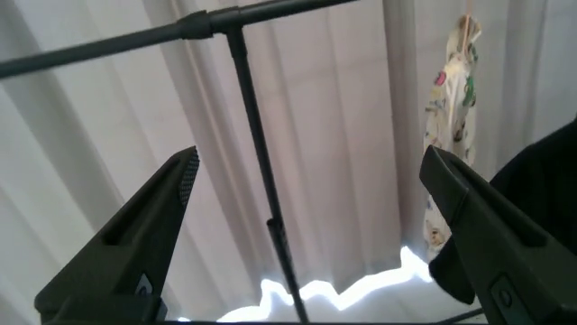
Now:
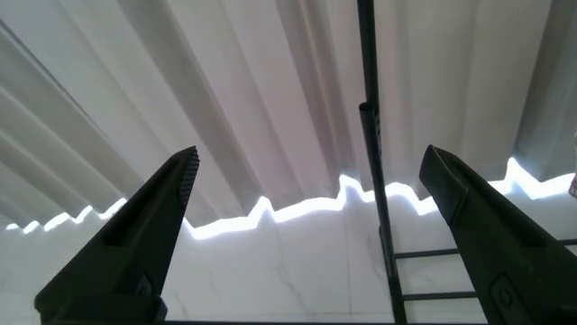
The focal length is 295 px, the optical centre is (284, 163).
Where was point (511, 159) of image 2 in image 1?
[403, 248]
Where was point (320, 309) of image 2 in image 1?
out of view
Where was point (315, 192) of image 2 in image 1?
[239, 302]
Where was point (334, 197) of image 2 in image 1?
[258, 304]
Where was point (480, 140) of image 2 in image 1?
[376, 233]
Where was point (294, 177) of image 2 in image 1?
[215, 288]
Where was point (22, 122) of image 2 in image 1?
out of view
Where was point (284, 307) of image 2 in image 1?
out of view
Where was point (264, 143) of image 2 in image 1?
[183, 256]
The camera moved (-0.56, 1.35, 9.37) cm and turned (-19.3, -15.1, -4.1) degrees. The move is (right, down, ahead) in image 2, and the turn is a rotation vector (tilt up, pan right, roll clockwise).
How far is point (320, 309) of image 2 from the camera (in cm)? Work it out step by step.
Same point in image 1: out of view, so can't triangulate
Depth by eye ≈ 101.4 cm
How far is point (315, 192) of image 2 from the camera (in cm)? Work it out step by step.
Same point in image 1: (239, 302)
Lens distortion: small
Corrected for the turn = (239, 302) rotated by (19.3, 15.1, 4.1) degrees = (313, 192)
Parallax in x = 313 - 315 = -2 px, too small to triangulate
Depth by eye ≈ 127.9 cm
